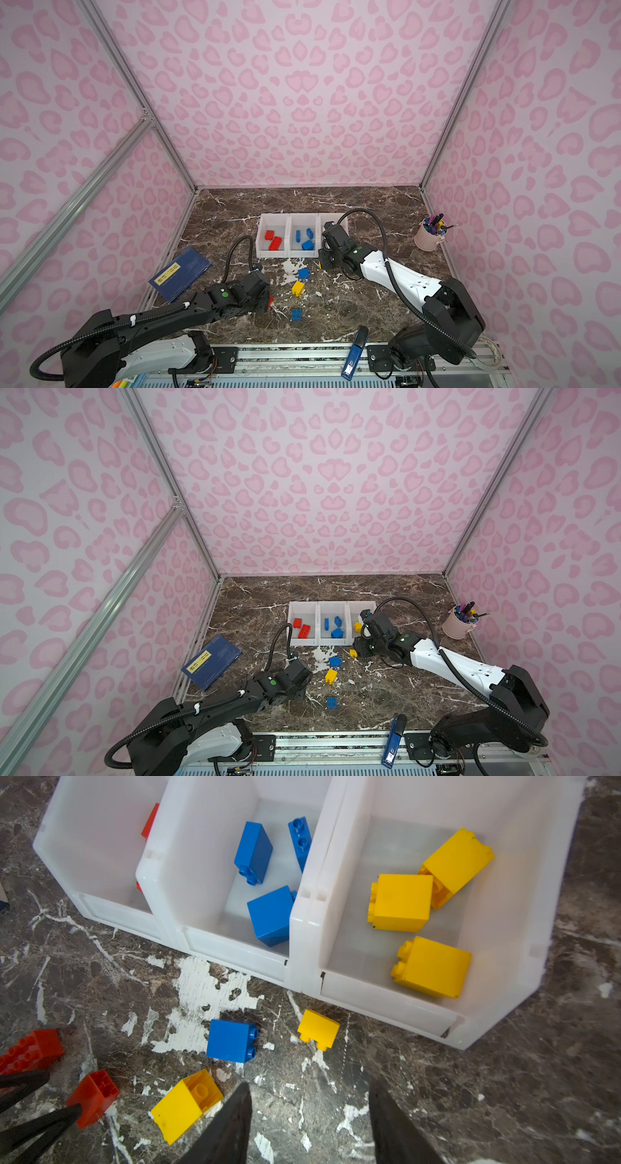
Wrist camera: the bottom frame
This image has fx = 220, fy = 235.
Question: From this photo, how wide is the blue lego at 232,1041? Tell me briefly.
Answer: Around 4.2 centimetres, I'd say.

Question: From this photo, how wide is the small yellow lego at 318,1029? Tell me briefly.
Answer: Around 2.1 centimetres, I'd say.

Question: From this photo, how wide is the bigger yellow lego at 183,1107? Tell me briefly.
Answer: Around 3.3 centimetres, I'd say.

Question: Length of the small yellow lego at 318,1029 (longest side)? Tell me briefly.
Answer: About 3.1 centimetres, I think.

Question: how far away is the bigger yellow lego at 183,1107 from the blue lego at 232,1041
Answer in a sentence.
Answer: I'd say 5.9 centimetres.

